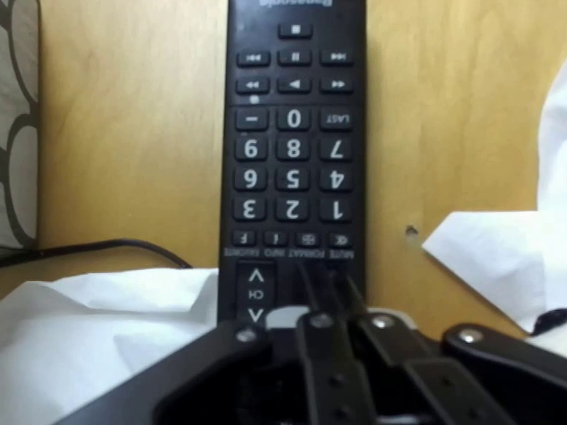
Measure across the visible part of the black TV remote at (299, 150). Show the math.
Real span ≈ 4.9 cm
Endpoints: (224, 150), (365, 151)
Span in pixels = √((365 − 224)² + (151 − 150)²) = 141 px
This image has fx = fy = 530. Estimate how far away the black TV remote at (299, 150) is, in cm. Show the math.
Depth = focal length × real span / span in pixels = 530 × 4.9 / 141 = 18.4 cm
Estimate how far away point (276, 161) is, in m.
0.19
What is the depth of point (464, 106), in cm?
20.4
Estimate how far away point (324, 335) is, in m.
0.12
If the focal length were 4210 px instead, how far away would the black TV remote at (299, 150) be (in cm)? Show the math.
Depth = focal length × real span / span in pixels = 4210 × 4.9 / 141 = 146.3 cm
